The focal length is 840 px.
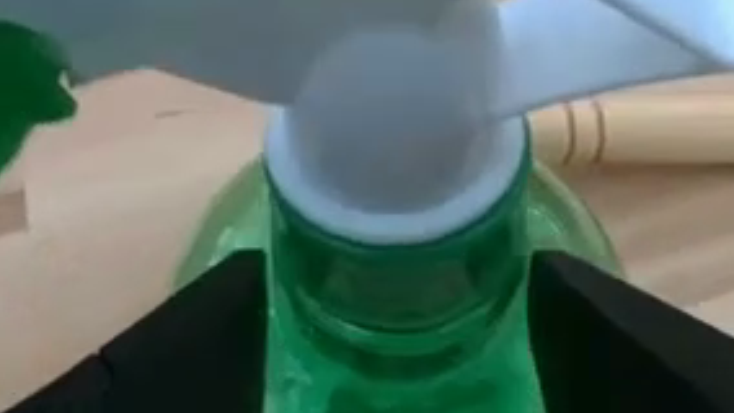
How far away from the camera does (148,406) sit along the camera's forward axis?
67 millimetres

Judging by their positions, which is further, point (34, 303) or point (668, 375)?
point (34, 303)

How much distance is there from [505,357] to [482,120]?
0.04m

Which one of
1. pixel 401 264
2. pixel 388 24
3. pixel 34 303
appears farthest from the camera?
pixel 34 303

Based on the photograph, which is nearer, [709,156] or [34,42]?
[34,42]

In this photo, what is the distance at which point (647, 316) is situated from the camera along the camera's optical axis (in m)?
0.09

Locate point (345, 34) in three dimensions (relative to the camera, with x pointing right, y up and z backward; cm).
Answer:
(-0.2, 1.4, -6.9)

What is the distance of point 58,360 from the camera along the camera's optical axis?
198 millimetres

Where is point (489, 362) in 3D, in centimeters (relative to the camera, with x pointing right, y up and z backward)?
(1.6, -2.0, -11.1)

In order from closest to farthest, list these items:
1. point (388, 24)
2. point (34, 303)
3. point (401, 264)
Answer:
point (388, 24)
point (401, 264)
point (34, 303)

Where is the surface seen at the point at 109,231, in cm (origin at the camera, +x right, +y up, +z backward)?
(-6.6, -0.6, -21.2)

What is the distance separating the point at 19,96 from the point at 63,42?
11 millimetres

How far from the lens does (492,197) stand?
8.8cm

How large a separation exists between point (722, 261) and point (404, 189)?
0.15m

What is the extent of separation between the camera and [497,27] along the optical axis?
7.5 cm

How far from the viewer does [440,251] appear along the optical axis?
8.9cm

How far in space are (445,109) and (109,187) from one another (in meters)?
0.16

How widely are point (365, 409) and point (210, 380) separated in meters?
0.04

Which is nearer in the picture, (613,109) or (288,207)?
(288,207)

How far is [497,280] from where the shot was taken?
10.0cm

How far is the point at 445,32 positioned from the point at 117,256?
0.16 meters

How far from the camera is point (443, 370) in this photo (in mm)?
107

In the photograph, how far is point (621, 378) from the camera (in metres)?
0.08
